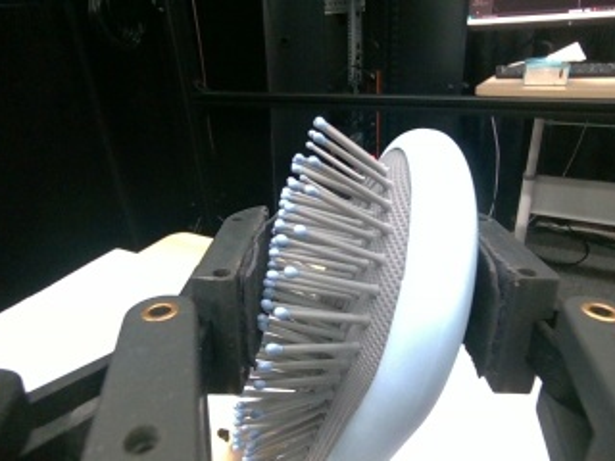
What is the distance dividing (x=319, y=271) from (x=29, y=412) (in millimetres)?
54

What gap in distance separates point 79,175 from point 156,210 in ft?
0.951

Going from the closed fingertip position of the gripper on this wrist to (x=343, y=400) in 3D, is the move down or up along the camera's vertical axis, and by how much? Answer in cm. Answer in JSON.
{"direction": "down", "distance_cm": 2.9}

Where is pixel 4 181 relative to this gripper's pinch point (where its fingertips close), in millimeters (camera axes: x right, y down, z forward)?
(-766, -129, 949)

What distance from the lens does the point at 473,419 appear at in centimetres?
27.8

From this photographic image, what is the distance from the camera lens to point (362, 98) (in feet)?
3.425

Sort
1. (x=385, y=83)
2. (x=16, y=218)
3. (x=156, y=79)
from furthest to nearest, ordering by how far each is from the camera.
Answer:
(x=385, y=83)
(x=156, y=79)
(x=16, y=218)

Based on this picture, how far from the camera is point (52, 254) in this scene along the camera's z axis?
119.0cm

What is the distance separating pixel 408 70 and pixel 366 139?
41.0 cm

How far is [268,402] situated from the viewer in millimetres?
92

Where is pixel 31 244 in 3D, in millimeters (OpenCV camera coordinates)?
(-739, 39, 1141)

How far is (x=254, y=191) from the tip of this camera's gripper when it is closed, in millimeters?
1354

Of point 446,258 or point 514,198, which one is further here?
point 514,198

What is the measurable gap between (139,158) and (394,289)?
1.427 m

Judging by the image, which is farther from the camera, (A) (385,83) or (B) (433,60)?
(A) (385,83)

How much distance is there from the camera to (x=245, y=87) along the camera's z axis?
1330 mm

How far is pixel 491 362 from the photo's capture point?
0.264 ft

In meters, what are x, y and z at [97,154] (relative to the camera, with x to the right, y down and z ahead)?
(-0.621, -0.225, 1.254)

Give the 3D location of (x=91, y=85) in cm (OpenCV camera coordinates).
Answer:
(-61.4, -41.3, 120.5)

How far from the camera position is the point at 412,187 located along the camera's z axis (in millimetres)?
89

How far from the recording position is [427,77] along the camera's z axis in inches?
59.24

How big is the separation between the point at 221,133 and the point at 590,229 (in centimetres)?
163.2

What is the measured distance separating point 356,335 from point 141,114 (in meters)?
1.425

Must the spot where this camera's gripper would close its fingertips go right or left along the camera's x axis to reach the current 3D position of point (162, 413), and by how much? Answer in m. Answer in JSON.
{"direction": "left", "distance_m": 0.031}

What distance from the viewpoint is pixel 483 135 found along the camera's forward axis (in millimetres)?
1522

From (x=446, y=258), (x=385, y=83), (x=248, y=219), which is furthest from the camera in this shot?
(x=385, y=83)
